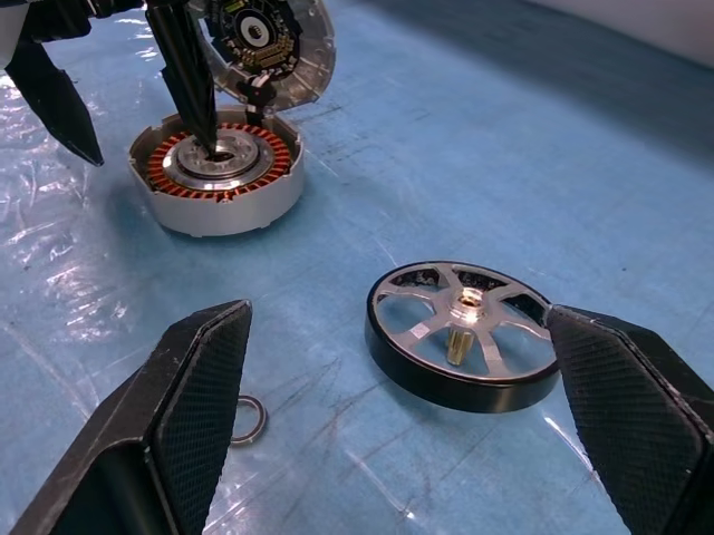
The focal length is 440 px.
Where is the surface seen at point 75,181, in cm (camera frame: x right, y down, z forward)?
(-17.4, -5.7, 27.4)

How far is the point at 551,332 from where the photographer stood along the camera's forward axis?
103 mm

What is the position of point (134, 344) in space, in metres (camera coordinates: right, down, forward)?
(-0.100, 0.034, 0.201)

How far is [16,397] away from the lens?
0.183 metres

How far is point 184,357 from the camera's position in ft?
0.234

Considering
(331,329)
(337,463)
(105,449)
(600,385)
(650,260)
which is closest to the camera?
(105,449)

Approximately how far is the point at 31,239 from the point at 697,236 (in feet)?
1.294

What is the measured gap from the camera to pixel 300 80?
250 mm

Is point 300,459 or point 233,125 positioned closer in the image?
point 300,459

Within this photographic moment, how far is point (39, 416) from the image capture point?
7.01 inches

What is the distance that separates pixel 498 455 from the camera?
0.574 feet

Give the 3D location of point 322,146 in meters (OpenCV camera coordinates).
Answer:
(-0.020, -0.088, 0.311)

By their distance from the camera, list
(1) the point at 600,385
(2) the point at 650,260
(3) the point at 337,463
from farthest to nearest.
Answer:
(2) the point at 650,260, (3) the point at 337,463, (1) the point at 600,385

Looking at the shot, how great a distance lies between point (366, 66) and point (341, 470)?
35.6cm

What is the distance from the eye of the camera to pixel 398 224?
0.260 m

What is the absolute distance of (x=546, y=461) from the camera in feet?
0.576

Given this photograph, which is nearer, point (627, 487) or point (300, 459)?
point (627, 487)

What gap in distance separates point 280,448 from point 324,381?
33mm

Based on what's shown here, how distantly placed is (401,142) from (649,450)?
0.280m

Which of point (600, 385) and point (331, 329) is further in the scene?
point (331, 329)

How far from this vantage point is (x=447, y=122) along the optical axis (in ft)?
1.129

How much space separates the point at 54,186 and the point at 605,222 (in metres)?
0.345
